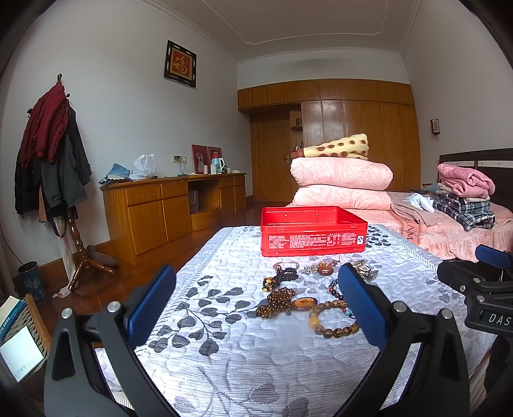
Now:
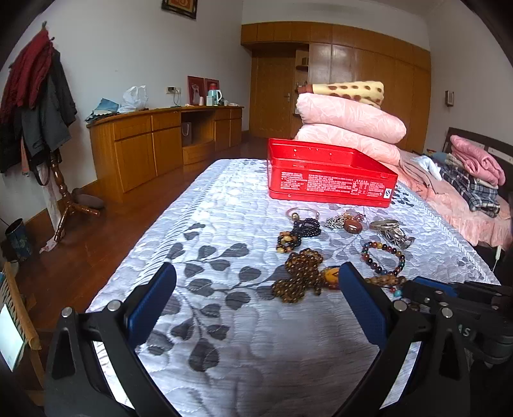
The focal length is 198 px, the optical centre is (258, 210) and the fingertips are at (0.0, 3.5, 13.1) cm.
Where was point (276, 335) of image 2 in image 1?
[257, 337]
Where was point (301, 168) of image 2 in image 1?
[283, 231]
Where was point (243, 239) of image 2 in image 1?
[240, 284]
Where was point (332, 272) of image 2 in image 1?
[301, 300]
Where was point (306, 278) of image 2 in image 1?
[279, 304]
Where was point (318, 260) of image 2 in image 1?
[291, 294]
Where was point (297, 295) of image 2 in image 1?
[272, 314]
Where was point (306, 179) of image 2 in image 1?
[289, 239]
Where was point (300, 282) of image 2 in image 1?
[275, 306]
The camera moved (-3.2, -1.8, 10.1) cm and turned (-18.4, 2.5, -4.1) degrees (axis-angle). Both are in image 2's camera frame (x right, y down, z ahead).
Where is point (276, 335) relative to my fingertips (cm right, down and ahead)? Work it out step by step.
Same point in image 1: (257, 337)
Lens distortion: too large to triangulate
Depth by eye: about 12.7 cm
Right of the camera: about 1.4 cm
Down from the camera: about 9.4 cm
From the fingertips = (right, down, depth) - fingertips = (1.4, 9.4, 12.7) - (0.0, 3.5, 13.1) = (1.4, 5.9, -0.4) cm
If I closed now, would that point be between the fingertips? no
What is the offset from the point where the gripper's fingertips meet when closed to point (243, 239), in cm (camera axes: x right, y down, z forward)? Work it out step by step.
Same point in image 1: (240, 284)
Lens distortion: too large to triangulate
Depth by eye: about 23.3 cm
Right of the camera = (x - centre x) * depth / focal length = (243 - 258) * 23.3 / 198 = -1.8 cm
Down from the camera = (y - centre y) * depth / focal length = (239 - 210) * 23.3 / 198 = 3.4 cm
From the fingertips = (right, down, depth) - fingertips = (-1.8, 3.4, 23.3) - (0.0, 3.5, 13.1) = (-1.8, -0.1, 10.2) cm
If I closed now, would that point be between the fingertips? no
